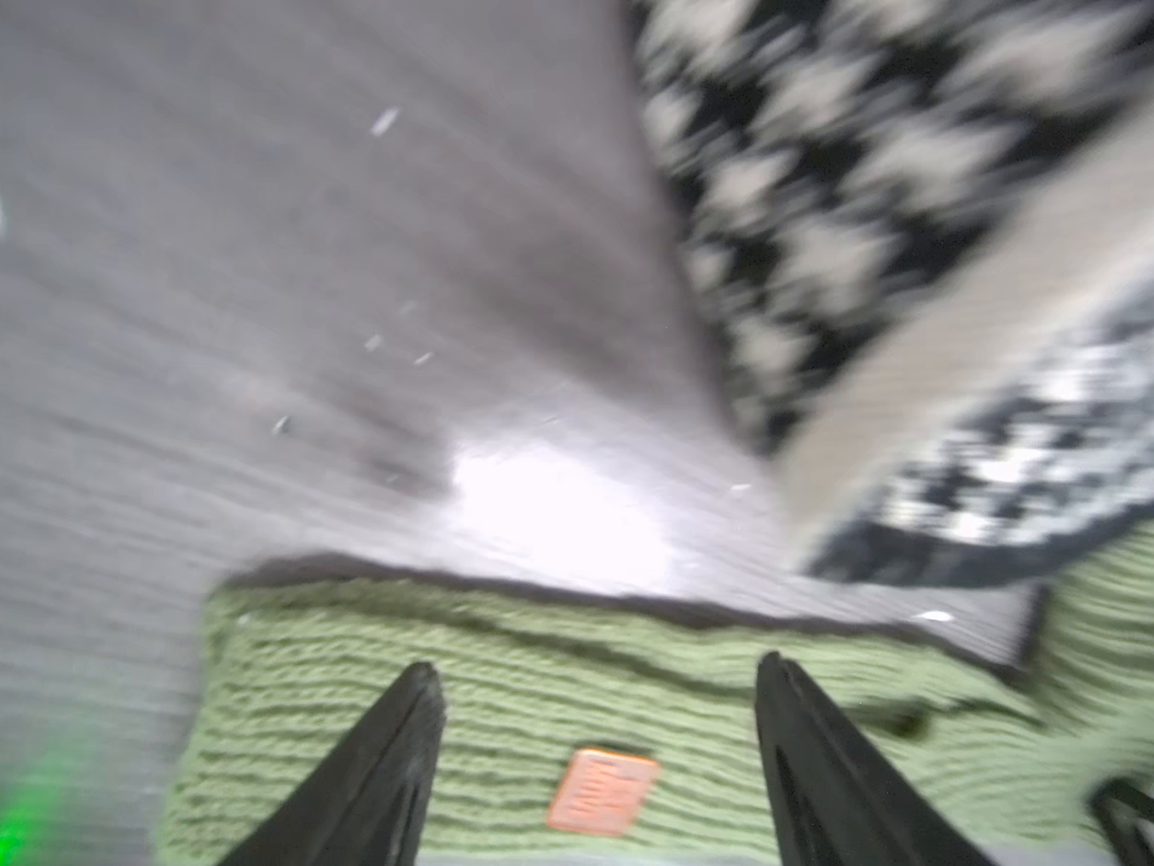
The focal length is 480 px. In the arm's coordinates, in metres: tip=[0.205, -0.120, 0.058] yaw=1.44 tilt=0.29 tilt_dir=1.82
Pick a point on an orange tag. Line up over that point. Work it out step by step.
Orange tag: at (603, 792)
Going straight down, the gripper lands at: (546, 548)
Gap right in the image: about 0.015 m
Gap up in the image: about -0.093 m
Image right, in the arm's axes = (cos(yaw), sin(yaw)) = (cos(1.44), sin(1.44)) = (0.130, 0.991)
Image up, in the arm's axes = (-sin(yaw), cos(yaw)) = (-0.991, 0.130)
Move = gap right * image right + gap up * image up = 0.015 * (0.130, 0.991) + (-0.093) * (-0.991, 0.130) = (0.094, 0.003) m
New position = tip + move = (0.205, -0.120) + (0.094, 0.003) = (0.299, -0.117) m
Distance to move = sqrt(0.094^2 + 0.003^2) = 0.094 m
Already lined up (within 0.02 m)? 0.094 >= 0.02, so no
